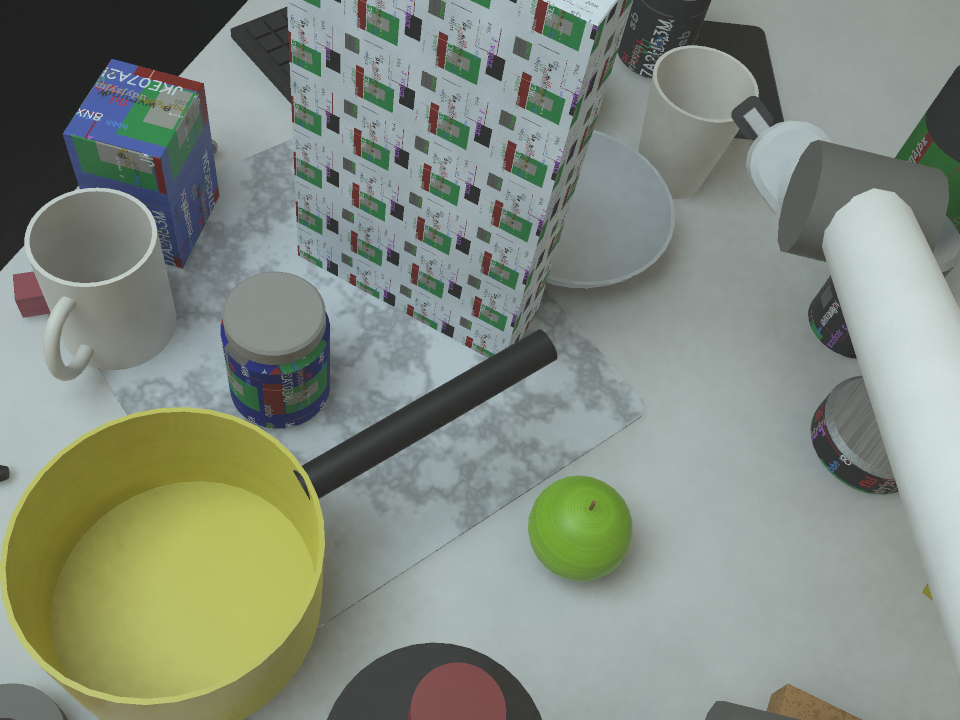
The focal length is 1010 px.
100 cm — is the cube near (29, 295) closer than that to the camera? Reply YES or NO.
YES
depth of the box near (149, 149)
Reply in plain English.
The depth is 65.9 cm.
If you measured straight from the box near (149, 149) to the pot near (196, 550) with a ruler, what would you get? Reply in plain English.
About 26.2 cm, straight-line.
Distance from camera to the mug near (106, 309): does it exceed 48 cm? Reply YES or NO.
YES
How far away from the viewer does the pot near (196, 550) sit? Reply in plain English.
Depth: 64.1 cm.
